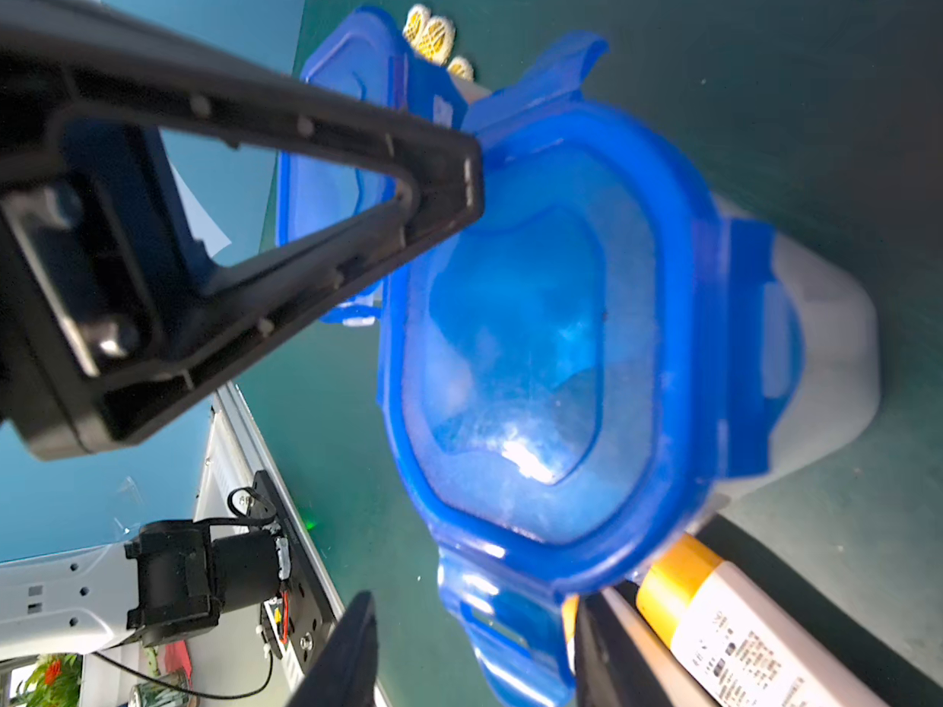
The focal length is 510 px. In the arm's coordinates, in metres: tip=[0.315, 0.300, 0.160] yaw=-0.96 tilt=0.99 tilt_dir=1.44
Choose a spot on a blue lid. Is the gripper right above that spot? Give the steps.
Blue lid: pixel (364, 61)
Spot straight below the gripper: (508, 612)
Offset right in the image: about -0.046 m
Offset up in the image: about 0.130 m
Image right, in the arm's axes = (cos(yaw), sin(yaw)) = (cos(-0.96), sin(-0.96)) = (0.574, -0.819)
Image up, in the arm's axes = (-sin(yaw), cos(yaw)) = (0.819, 0.574)
Move = offset right * image right + offset up * image up = -0.046 * (0.574, -0.819) + 0.130 * (0.819, 0.574) = (0.080, 0.112) m
Goal = tip + move = (0.315, 0.300) + (0.080, 0.112) = (0.395, 0.412) m
Distance to move = sqrt(0.080^2 + 0.112^2) = 0.138 m
Lined up (within 0.02 m)? 0.138 >= 0.02, so no
